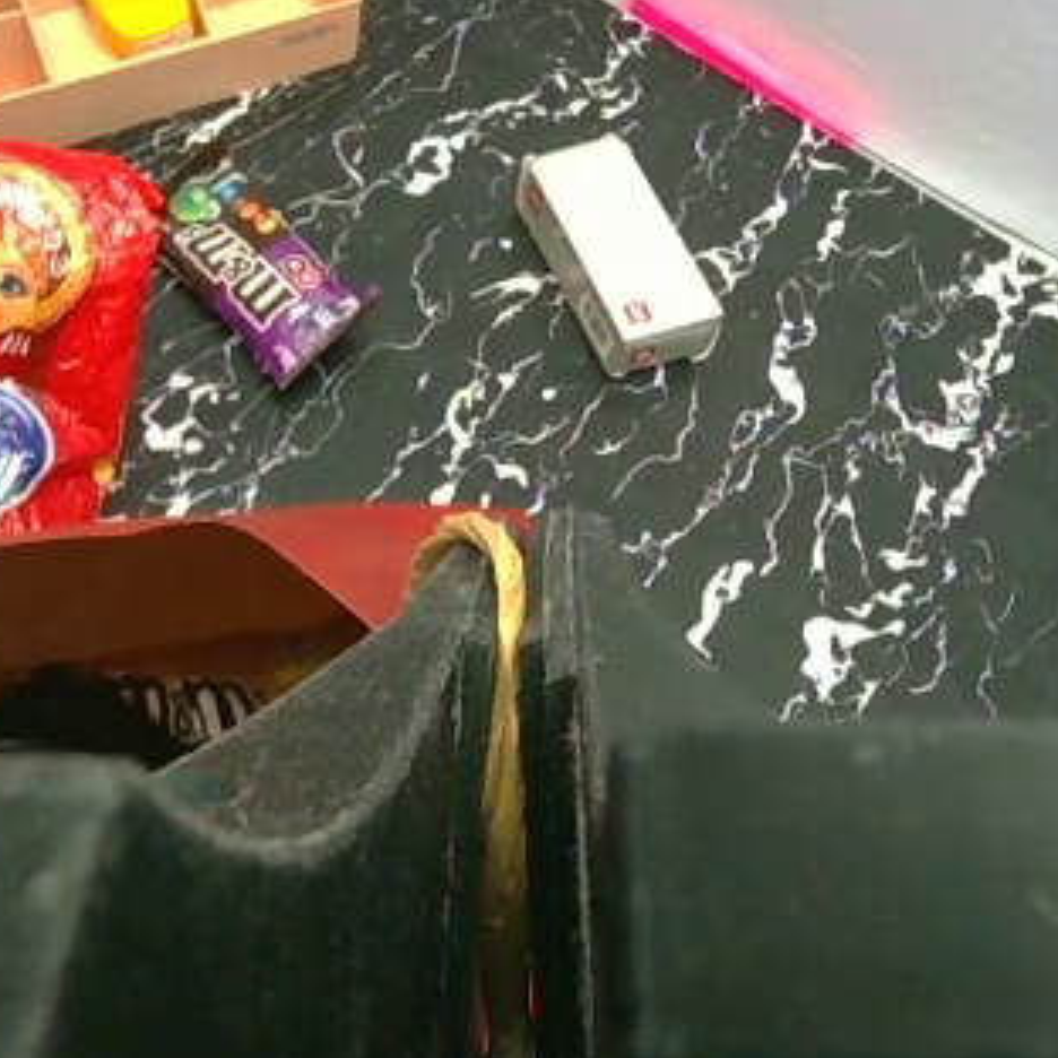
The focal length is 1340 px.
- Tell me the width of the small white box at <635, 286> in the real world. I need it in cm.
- 6.0 centimeters
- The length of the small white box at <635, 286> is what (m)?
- 0.119 meters
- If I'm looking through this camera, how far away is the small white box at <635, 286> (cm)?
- 62.9 centimeters
